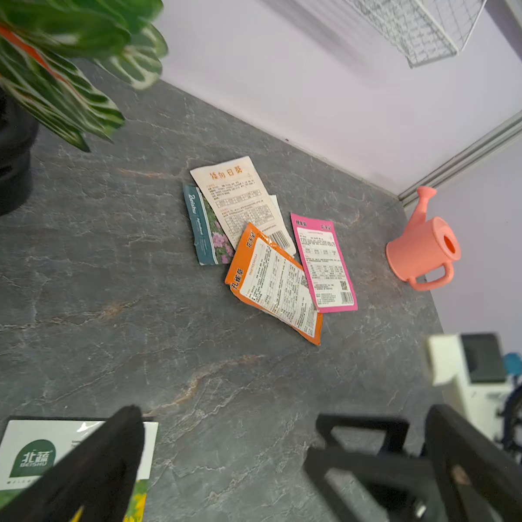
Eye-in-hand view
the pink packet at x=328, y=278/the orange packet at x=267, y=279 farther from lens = pink packet
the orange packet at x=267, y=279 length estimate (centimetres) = 17.4
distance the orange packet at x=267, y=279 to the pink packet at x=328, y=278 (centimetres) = 13.8
